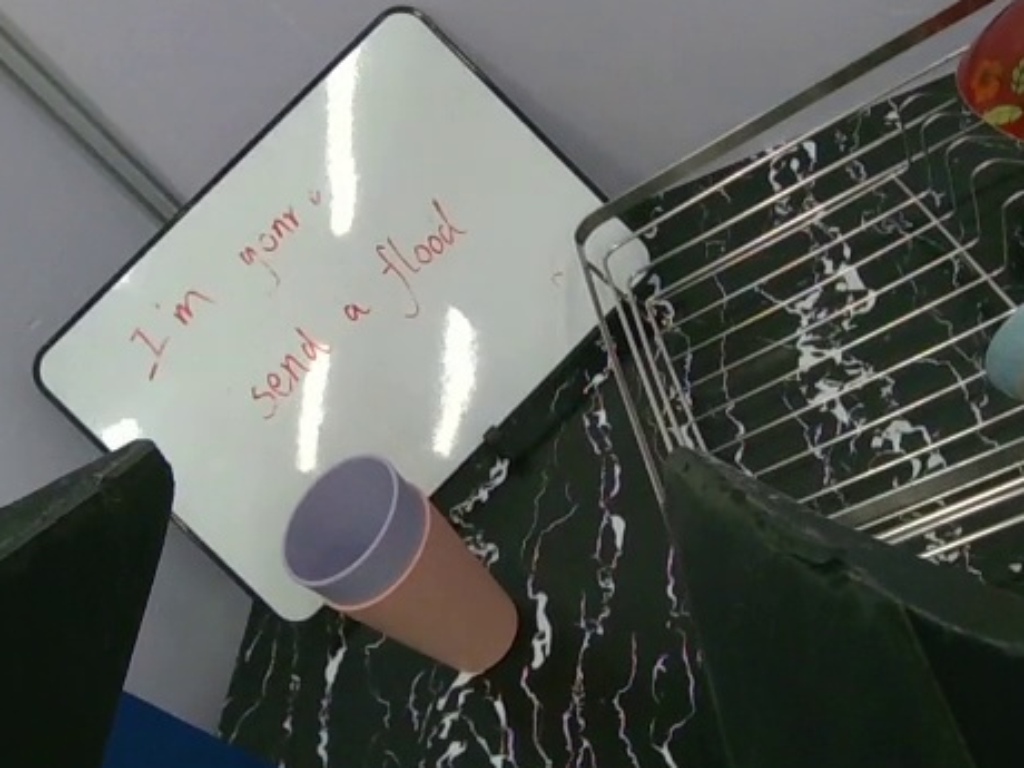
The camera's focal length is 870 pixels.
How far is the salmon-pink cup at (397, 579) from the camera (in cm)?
50.8
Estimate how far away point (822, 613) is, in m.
0.09
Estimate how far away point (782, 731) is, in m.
0.10
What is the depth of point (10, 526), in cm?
9.9
